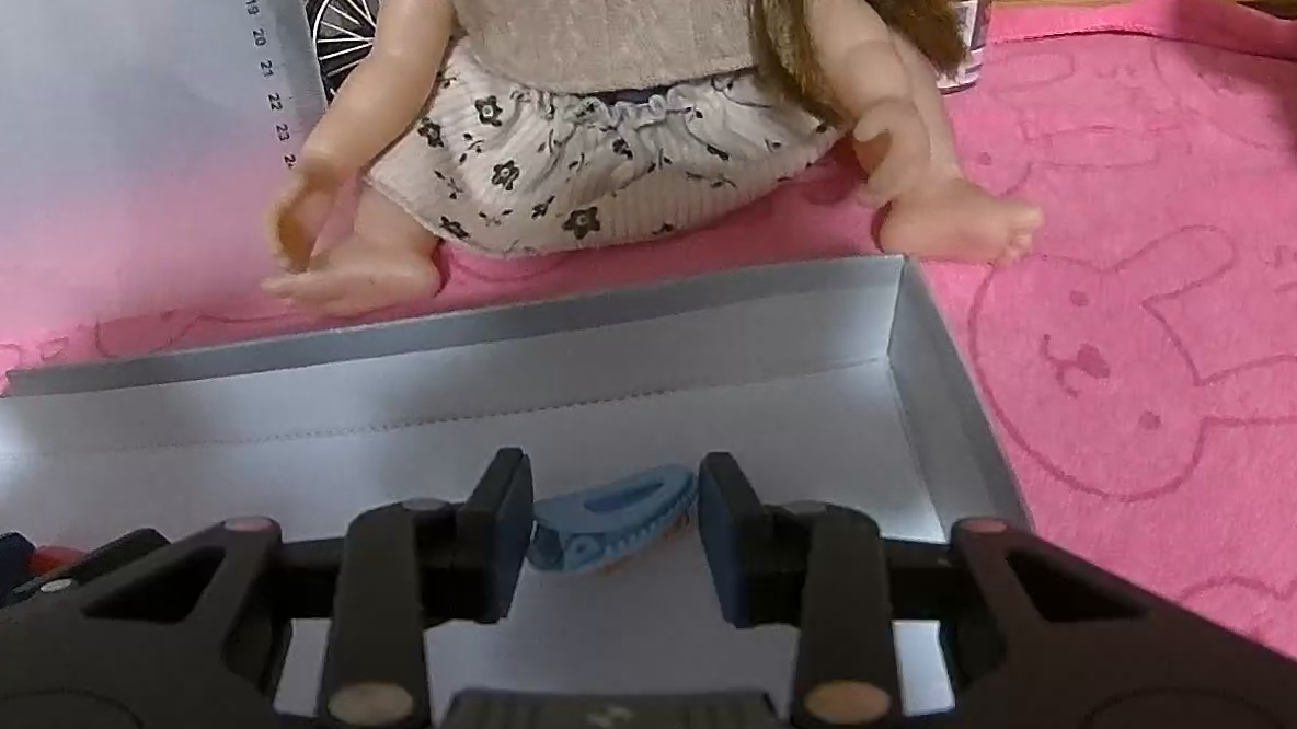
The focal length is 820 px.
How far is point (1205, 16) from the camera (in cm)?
26.5
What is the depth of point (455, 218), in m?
0.248
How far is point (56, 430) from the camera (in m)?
0.202
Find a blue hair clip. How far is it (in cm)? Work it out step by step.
Pixel: (612, 520)
Endpoints: (603, 485), (623, 558)
Apparent size = sqrt((623 - 603)^2 + (558 - 485)^2) = 76 px
Physical size: about 1.6 cm
Depth = focal length * physical size / apparent size = 820 * 1.6 / 76 = 17.3 cm
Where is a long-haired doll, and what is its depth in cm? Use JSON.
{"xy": [610, 13], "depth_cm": 21.7}
